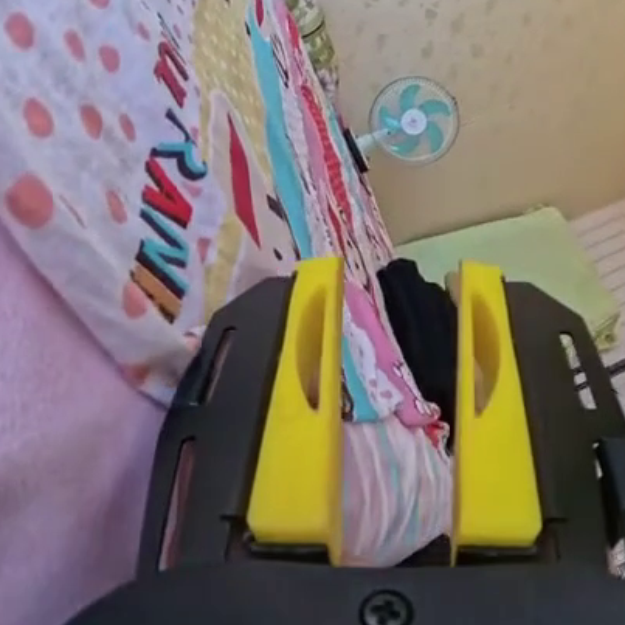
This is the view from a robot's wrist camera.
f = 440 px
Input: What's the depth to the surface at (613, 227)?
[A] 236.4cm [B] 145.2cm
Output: [A]
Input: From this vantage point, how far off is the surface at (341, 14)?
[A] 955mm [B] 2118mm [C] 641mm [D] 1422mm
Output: [D]
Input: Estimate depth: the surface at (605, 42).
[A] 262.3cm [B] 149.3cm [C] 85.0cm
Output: [B]
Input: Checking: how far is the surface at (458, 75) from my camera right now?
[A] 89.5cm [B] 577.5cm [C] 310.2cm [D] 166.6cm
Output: [D]
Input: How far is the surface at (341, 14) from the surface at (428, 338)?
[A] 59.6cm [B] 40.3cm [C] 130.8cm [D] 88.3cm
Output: [C]
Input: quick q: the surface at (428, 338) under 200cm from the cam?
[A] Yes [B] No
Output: [A]
